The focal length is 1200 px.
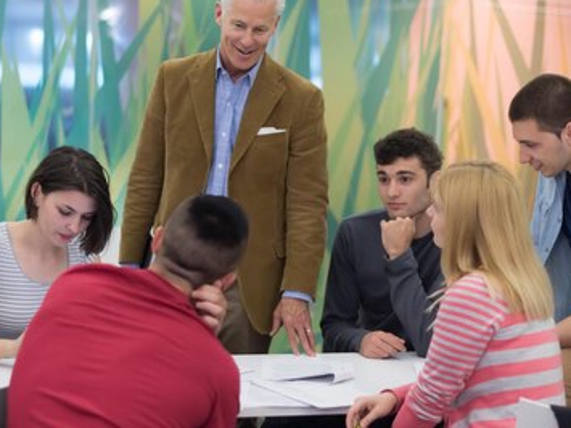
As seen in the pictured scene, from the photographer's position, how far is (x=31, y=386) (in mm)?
2169

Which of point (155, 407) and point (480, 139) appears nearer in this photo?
point (155, 407)

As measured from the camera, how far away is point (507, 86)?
5.86 m

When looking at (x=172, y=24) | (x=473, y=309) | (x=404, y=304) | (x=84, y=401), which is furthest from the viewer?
(x=172, y=24)

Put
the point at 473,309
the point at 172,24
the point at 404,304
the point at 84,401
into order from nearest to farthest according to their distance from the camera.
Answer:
the point at 84,401 → the point at 473,309 → the point at 404,304 → the point at 172,24

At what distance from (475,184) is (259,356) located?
105cm

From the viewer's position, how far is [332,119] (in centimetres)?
561

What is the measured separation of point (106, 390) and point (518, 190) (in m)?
1.15

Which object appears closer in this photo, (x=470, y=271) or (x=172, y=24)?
(x=470, y=271)

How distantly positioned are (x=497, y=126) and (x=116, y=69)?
6.14 ft

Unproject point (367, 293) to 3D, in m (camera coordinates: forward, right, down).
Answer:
(3.84, 0.26, 0.26)

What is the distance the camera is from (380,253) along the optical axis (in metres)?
3.82

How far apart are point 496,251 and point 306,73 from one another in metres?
3.01

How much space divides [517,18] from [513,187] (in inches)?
130

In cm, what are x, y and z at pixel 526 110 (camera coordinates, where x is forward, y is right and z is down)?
(340, 68, -29)

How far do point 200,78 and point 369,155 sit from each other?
192 cm

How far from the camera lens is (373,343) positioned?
3.55m

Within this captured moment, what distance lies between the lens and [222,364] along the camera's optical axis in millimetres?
2214

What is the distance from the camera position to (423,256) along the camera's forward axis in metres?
3.76

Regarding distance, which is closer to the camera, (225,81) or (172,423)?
(172,423)

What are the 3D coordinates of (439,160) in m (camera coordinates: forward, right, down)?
(3.85, 0.50, -0.17)

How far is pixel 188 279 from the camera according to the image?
229 centimetres

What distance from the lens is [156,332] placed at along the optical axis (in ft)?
7.06
